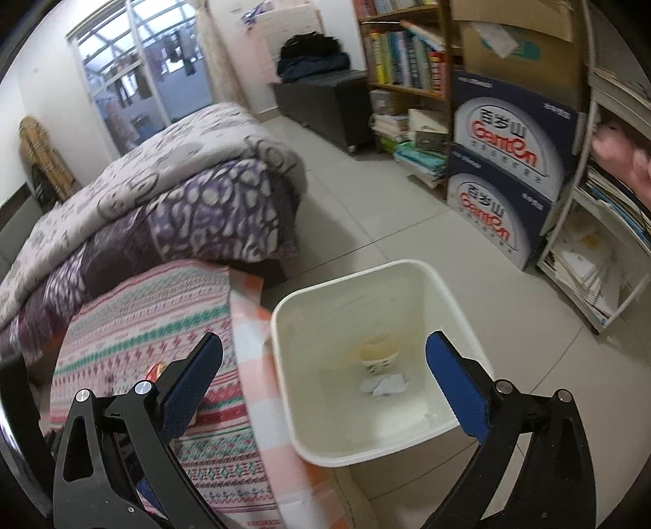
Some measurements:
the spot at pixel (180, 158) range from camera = 48.3 cm
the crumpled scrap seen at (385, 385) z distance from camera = 44.7 cm
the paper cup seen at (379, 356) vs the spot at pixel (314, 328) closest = the spot at pixel (314, 328)
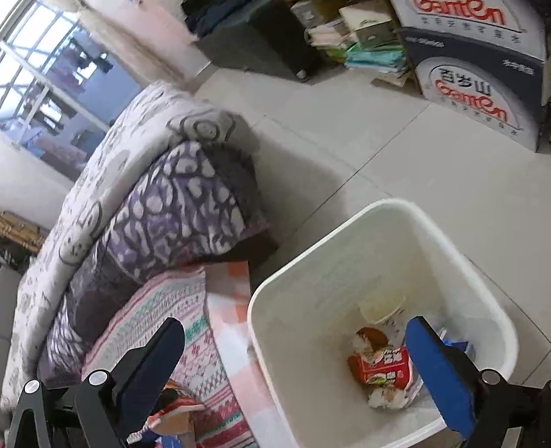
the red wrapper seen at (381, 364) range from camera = 36.6 cm
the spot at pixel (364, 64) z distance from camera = 70.1 cm
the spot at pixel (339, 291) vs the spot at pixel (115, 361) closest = the spot at pixel (339, 291)
